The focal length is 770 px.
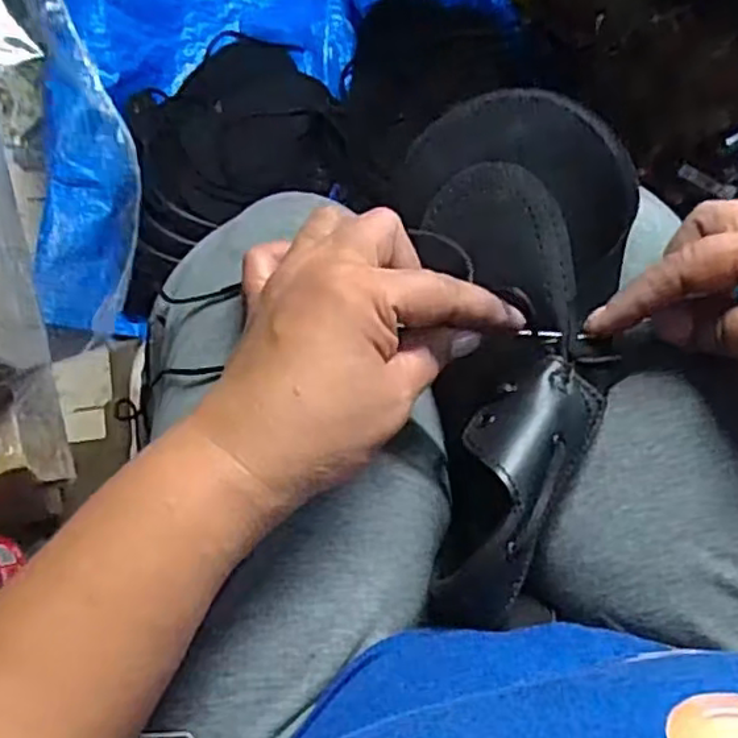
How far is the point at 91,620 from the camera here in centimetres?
22.4

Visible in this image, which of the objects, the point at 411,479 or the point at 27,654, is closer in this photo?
the point at 27,654

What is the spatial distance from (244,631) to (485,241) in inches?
7.45

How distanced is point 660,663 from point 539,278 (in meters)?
0.16

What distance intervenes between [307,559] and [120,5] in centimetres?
67.1

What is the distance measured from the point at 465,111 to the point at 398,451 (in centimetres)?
16.1

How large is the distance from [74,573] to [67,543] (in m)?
0.01

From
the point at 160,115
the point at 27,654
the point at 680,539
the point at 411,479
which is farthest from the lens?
the point at 160,115

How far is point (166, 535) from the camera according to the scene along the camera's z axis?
24.0 centimetres

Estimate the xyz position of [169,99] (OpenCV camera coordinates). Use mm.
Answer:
(-209, -282, 804)

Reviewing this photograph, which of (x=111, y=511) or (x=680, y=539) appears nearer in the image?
(x=111, y=511)

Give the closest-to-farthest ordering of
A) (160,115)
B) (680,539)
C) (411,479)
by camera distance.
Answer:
(680,539) < (411,479) < (160,115)

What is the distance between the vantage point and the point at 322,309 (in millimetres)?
261

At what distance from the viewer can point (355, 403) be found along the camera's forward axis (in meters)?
0.26

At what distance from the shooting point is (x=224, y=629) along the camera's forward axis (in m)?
0.29

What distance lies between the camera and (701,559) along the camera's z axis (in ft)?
0.96

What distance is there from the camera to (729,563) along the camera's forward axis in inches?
11.50

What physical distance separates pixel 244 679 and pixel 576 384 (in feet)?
0.56

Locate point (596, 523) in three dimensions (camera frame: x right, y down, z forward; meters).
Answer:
(0.091, 0.062, 0.308)

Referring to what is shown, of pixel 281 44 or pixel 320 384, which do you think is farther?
pixel 281 44

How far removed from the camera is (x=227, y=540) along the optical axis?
0.817ft

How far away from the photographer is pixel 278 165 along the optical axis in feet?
2.62

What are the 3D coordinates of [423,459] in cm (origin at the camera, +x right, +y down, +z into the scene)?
(2.4, 4.0, 33.8)
